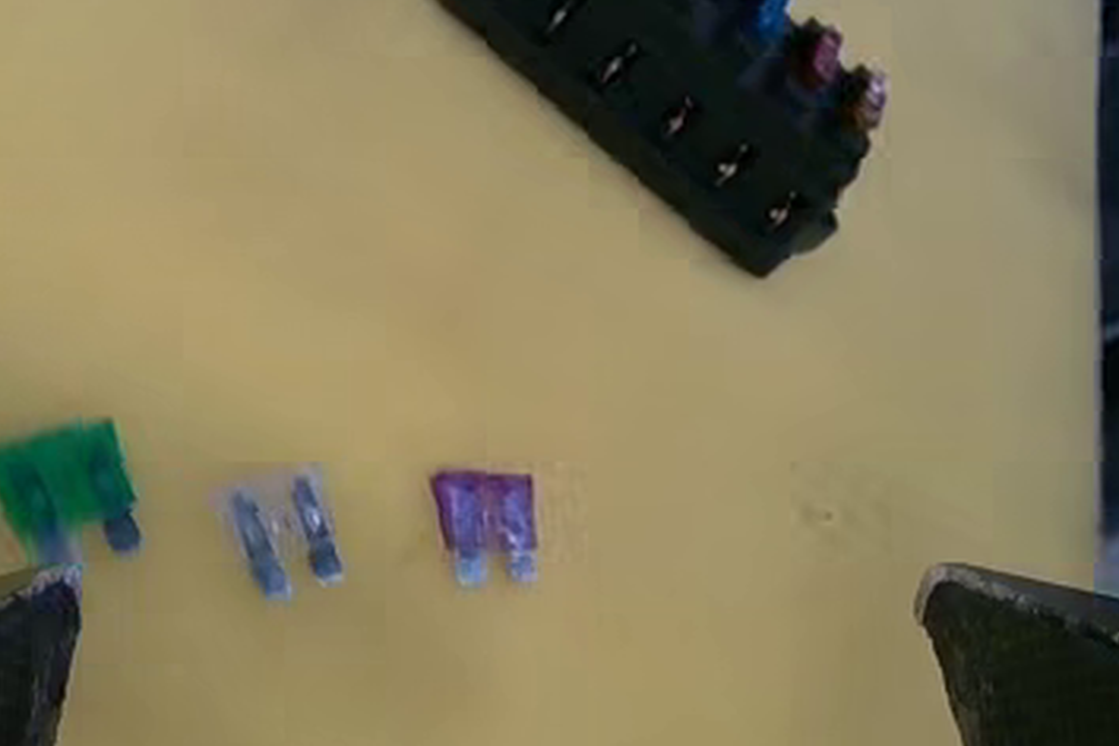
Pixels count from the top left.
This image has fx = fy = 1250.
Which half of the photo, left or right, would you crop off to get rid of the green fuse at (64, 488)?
left

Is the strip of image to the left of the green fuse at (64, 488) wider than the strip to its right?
no

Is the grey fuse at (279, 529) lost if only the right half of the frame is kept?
yes

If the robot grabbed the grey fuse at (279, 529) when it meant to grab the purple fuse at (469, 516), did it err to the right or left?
left

